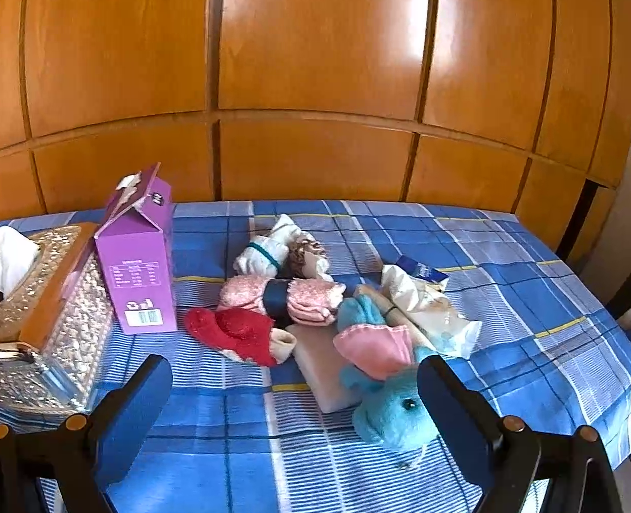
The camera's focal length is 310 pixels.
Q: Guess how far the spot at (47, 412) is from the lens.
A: 6 inches
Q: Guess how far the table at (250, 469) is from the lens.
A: 7 inches
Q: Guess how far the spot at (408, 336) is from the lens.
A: 10 inches
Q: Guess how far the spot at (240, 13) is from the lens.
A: 15 inches
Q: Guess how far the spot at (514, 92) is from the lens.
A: 21 inches
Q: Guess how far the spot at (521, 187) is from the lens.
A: 28 inches
